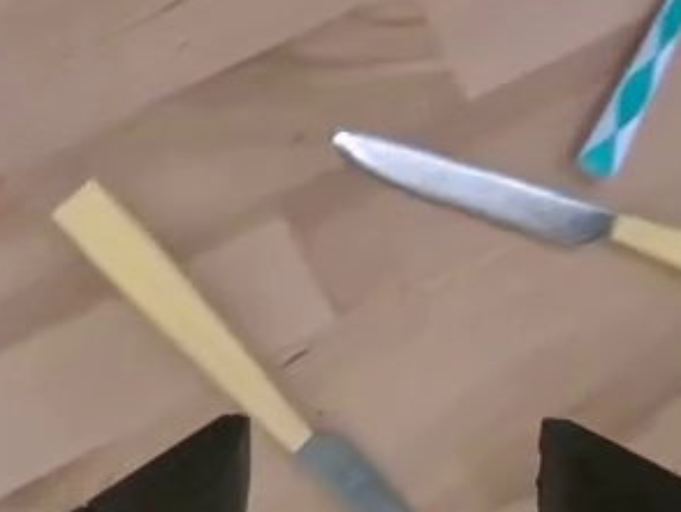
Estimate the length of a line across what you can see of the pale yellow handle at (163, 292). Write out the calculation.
Physical size: about 10.8 cm
Opposite edges: (72, 197), (304, 440)
Apparent size = sqrt((304 - 72)^2 + (440 - 197)^2) = 336 px
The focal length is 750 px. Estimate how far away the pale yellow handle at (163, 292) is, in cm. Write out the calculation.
Distance from the camera = focal length * physical size / apparent size = 750 * 10.8 / 336 = 24.1 cm
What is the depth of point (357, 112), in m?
0.261
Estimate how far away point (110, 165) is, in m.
0.245
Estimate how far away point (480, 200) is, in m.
0.270
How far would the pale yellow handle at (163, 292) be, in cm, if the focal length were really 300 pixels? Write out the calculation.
Distance from the camera = focal length * physical size / apparent size = 300 * 10.8 / 336 = 9.6 cm
